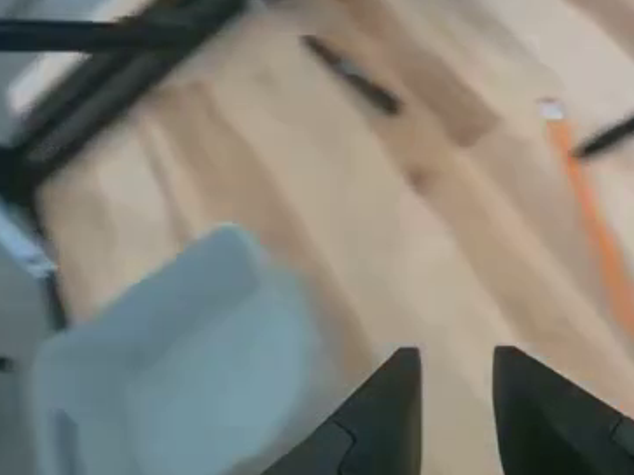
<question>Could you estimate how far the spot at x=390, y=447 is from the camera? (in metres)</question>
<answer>~0.067 metres</answer>
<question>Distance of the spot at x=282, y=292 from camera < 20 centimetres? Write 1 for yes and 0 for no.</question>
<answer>0</answer>
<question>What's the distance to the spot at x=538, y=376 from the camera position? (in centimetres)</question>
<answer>~8.5 centimetres</answer>
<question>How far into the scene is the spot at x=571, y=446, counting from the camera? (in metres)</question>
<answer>~0.066 metres</answer>
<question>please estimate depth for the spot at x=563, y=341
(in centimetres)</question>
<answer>~32.6 centimetres</answer>
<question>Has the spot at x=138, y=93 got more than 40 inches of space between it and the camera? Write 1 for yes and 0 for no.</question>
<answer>0</answer>
